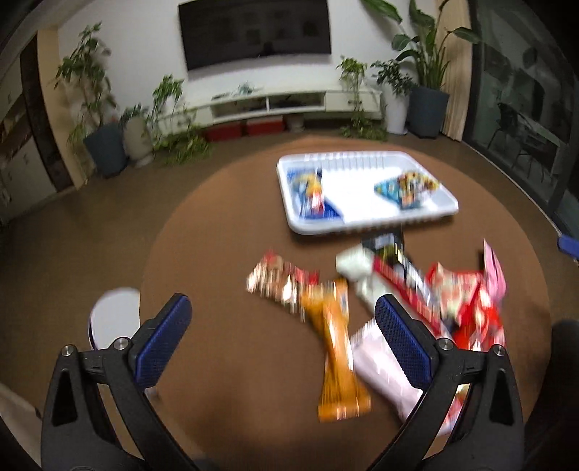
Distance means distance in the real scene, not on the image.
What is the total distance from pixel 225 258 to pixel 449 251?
0.356 metres

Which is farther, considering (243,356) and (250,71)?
(250,71)

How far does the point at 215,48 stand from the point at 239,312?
2.241 meters

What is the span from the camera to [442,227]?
0.332m

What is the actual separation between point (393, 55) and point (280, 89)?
132.0 centimetres

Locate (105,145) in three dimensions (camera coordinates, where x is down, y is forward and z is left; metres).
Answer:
(-0.863, 1.565, 1.740)

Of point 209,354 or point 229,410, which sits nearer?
point 229,410

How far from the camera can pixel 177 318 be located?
0.089 meters

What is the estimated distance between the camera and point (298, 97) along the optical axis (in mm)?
1874

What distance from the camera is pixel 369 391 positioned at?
16.5cm

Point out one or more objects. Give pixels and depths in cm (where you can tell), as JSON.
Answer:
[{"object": "red pack", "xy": [466, 308]}, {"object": "white stool", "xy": [114, 319], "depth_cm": 39.6}, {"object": "light blue cartoon pack", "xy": [407, 187], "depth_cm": 33.6}, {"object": "low white TV cabinet", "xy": [289, 103], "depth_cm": 188.9}, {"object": "orange pack", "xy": [334, 348], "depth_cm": 19.2}, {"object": "white tray", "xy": [365, 223], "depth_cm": 29.6}]

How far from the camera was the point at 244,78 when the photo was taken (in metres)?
1.749

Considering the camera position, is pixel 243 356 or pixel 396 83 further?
pixel 396 83

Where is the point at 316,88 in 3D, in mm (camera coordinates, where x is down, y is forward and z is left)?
(-1292, 1689, -304)

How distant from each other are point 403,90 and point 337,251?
223.4cm

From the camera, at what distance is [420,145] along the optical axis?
178.3 cm

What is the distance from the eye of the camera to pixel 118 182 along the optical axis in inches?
68.34

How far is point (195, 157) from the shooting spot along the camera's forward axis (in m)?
1.813
